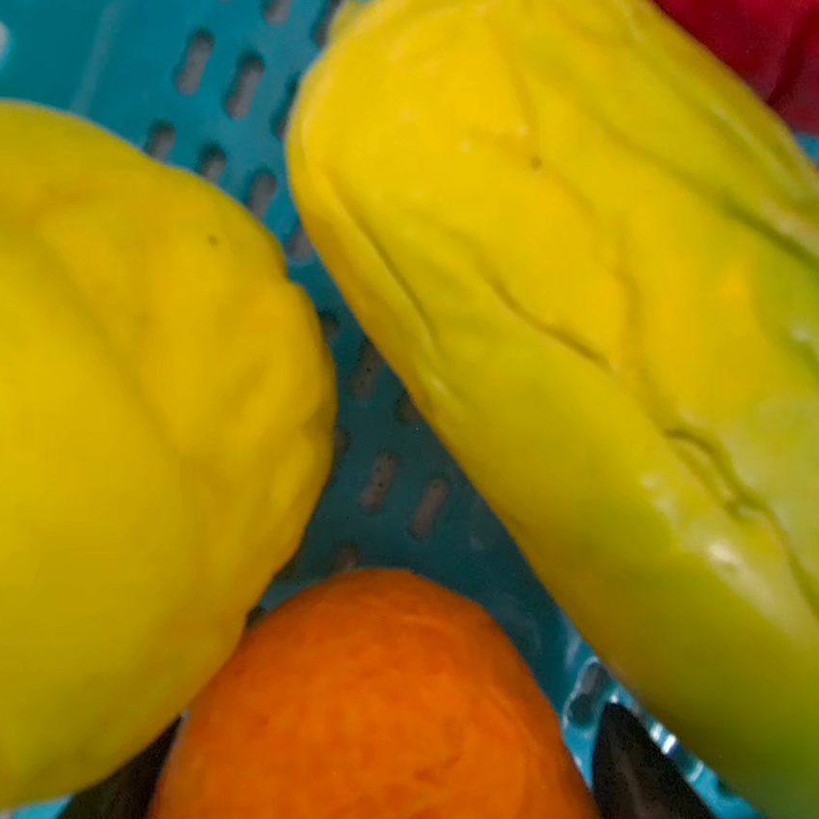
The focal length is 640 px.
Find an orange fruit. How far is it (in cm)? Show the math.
Pixel: (368, 730)
Opposite edges: (177, 737), (561, 737)
Apparent span = 561 - 177 = 384 px
Real span ≈ 4.4 cm
Distance from the camera = focal length * real span / apparent span = 640 * 4.4 / 384 = 7.3 cm
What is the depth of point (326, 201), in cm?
6.5
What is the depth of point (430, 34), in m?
0.061
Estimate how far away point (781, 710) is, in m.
0.063
